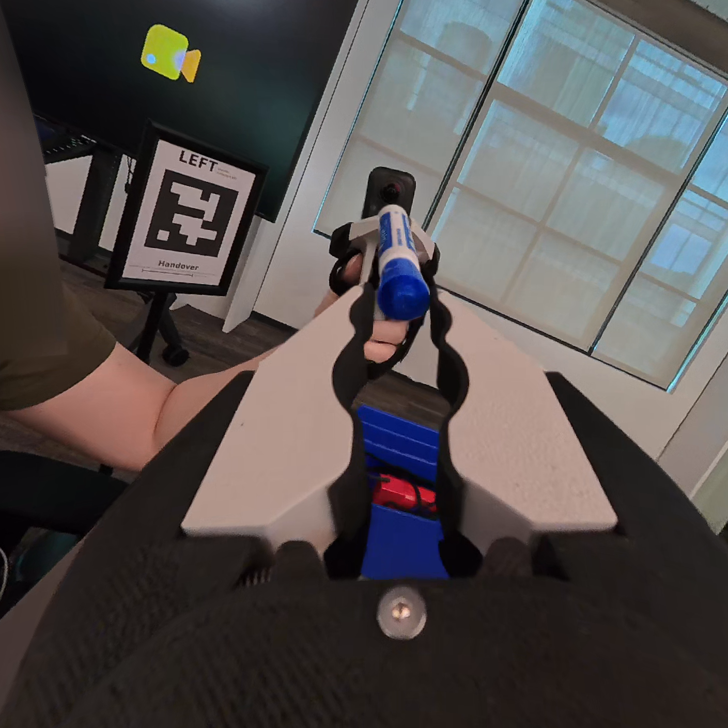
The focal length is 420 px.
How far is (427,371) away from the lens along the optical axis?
3.104 meters

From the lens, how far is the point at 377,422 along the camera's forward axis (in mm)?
645

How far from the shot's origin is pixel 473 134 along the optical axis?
2.588 metres

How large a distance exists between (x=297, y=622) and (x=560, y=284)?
323.9 centimetres

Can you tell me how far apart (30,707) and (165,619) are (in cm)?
1.4

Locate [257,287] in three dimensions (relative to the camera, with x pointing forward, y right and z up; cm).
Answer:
(290.0, -70.6, 55.7)

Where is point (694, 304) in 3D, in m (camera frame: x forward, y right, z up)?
(2.814, 2.474, 0.462)

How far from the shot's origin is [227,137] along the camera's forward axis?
134.6 cm

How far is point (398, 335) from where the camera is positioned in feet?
1.131

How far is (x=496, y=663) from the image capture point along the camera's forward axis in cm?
4.8

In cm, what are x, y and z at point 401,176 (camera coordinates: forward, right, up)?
(36.5, 3.6, 17.5)

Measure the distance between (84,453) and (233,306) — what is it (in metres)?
2.273

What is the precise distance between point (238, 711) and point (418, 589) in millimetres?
22

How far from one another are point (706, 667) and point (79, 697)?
72 millimetres

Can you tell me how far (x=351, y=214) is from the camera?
111.87 inches

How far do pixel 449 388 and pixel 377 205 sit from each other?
0.314 metres

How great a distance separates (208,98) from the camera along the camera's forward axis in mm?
1311

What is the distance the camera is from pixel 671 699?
0.044 metres
